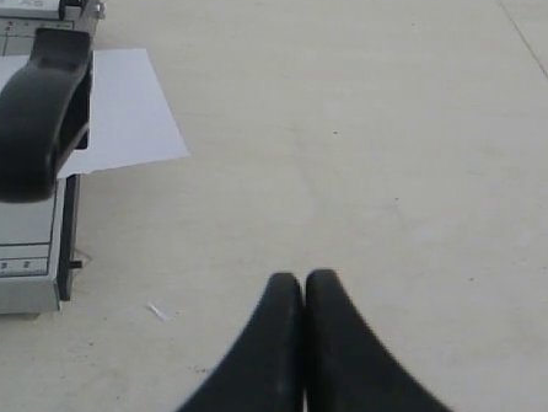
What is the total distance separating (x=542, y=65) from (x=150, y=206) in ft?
1.369

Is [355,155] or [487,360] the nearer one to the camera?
[487,360]

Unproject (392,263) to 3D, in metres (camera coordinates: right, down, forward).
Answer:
(0.077, 0.037, 0.395)

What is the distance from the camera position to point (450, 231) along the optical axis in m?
0.421

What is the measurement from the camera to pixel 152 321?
1.120 ft

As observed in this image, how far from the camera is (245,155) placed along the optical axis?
1.416ft

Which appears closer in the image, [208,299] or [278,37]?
[208,299]

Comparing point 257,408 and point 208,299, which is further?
point 208,299

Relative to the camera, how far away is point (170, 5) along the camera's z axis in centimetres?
52.9

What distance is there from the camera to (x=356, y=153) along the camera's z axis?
455mm

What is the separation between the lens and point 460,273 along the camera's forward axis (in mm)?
400

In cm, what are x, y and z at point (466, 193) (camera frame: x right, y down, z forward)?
(14.4, -0.9, 44.9)

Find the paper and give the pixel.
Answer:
[132,111]

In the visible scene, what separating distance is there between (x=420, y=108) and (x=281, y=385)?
0.451 m

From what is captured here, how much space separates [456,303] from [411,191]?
91 millimetres

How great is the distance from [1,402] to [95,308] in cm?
6.1

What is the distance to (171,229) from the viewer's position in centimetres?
38.1

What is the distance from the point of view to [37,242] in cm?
31.7
